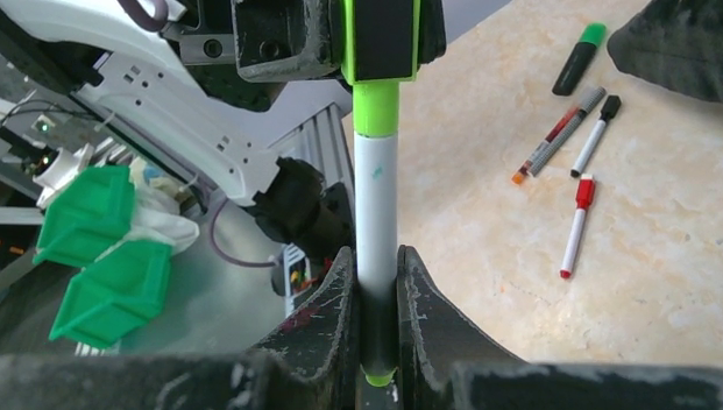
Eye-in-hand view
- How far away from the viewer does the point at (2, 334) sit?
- 325.4 cm.
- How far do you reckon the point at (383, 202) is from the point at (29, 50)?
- I get 42.5 cm.
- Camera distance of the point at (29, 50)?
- Somewhere near 41.5 cm.
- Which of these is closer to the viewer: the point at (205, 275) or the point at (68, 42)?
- The point at (68, 42) is closer to the camera.
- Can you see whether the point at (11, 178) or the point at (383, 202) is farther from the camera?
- The point at (11, 178) is the farther one.
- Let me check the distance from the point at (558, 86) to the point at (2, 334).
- About 372.8 cm, straight-line.
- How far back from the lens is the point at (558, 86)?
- Its depth is about 58.1 cm.
